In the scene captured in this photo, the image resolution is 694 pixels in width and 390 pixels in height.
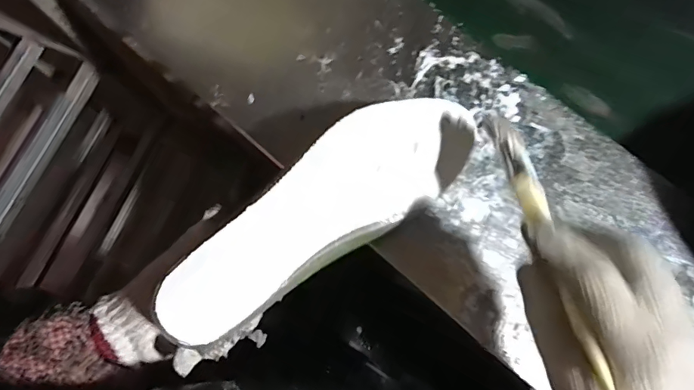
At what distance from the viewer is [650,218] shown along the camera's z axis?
0.376 metres

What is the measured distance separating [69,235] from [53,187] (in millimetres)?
256

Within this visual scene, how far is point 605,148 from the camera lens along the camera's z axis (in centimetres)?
39.2

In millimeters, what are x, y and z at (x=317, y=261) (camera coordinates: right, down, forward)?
(-20, 47, 303)

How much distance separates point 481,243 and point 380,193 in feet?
0.380

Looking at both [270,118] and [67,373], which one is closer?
[67,373]

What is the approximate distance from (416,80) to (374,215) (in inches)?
6.53

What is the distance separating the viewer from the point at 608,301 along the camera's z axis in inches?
8.11

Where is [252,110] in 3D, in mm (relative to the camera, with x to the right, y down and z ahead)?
(-87, -78, 399)

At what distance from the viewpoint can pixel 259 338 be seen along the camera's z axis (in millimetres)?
322

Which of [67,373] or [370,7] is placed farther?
[370,7]

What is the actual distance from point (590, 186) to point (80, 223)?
1.047 m

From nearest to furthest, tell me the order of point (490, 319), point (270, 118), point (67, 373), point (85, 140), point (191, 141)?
point (67, 373)
point (490, 319)
point (270, 118)
point (85, 140)
point (191, 141)

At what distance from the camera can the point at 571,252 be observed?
0.729 ft

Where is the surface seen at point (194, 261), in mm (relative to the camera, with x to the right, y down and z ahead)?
(-97, 42, 276)

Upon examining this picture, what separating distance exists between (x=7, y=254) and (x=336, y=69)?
27.74 inches

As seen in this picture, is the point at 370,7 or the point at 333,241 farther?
the point at 370,7

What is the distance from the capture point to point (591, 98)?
0.421 metres

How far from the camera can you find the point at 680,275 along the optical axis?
363 millimetres

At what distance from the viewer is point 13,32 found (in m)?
0.664

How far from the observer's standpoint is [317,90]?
40.3 cm

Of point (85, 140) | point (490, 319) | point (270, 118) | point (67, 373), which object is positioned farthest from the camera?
point (85, 140)

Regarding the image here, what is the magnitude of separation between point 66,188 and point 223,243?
0.679m
